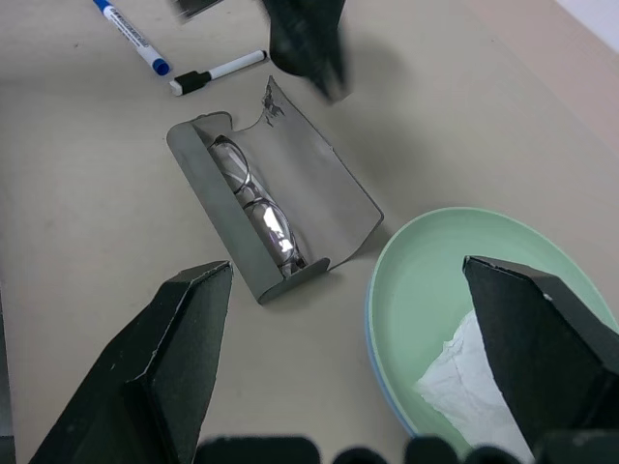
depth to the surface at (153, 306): 7.3 centimetres
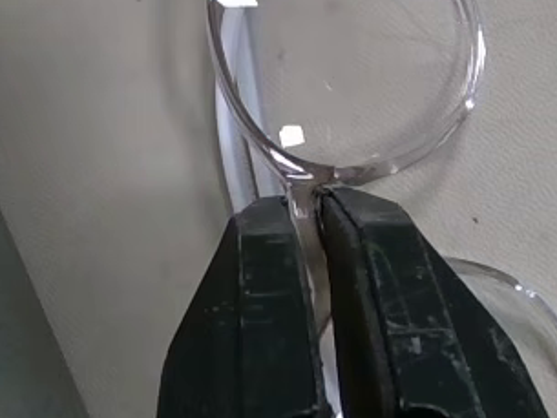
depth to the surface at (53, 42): 12.3 centimetres
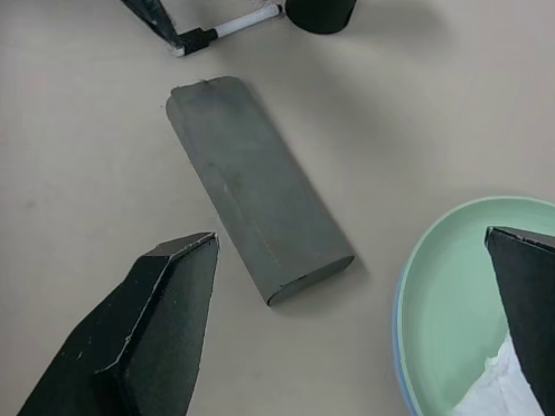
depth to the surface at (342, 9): 35.2 centimetres
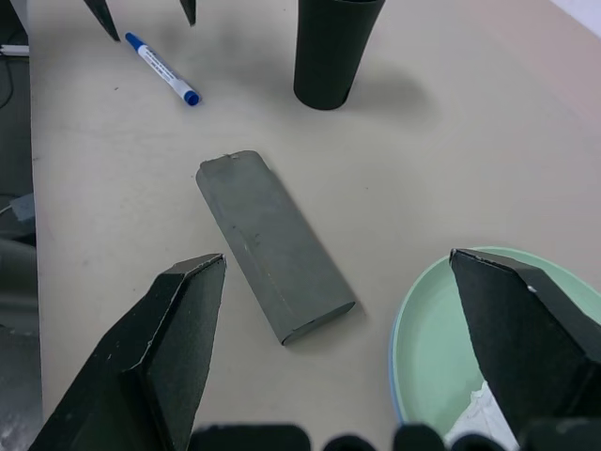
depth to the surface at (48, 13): 37.4 centimetres
